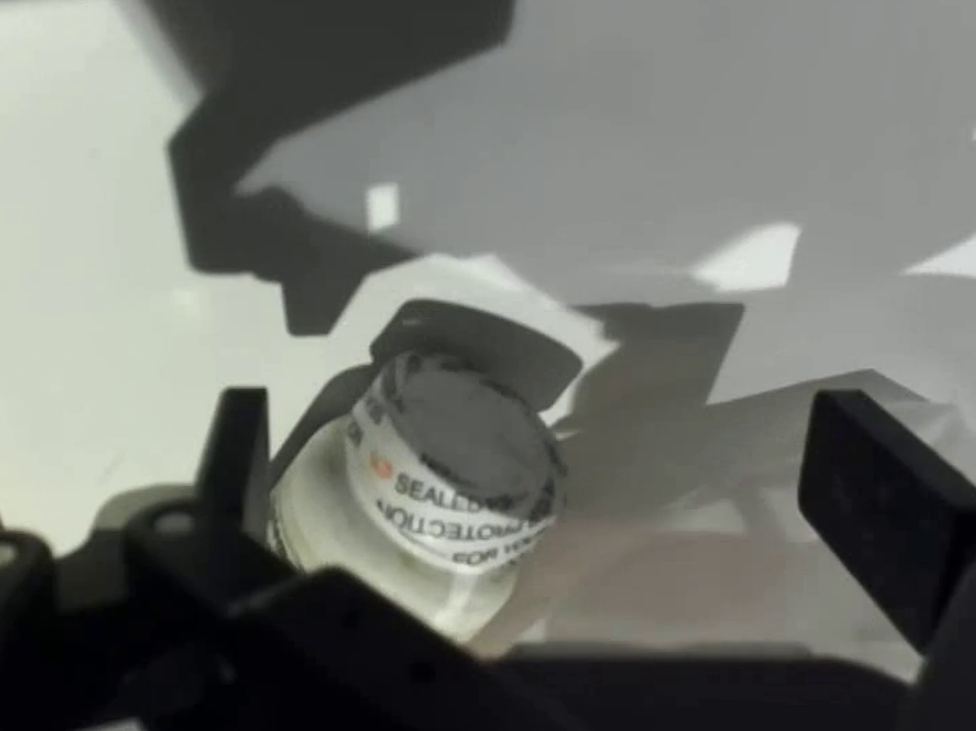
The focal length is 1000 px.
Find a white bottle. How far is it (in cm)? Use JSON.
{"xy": [418, 489], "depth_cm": 15.7}
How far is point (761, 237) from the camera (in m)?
0.188
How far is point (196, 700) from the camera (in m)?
0.115
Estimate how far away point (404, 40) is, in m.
0.158
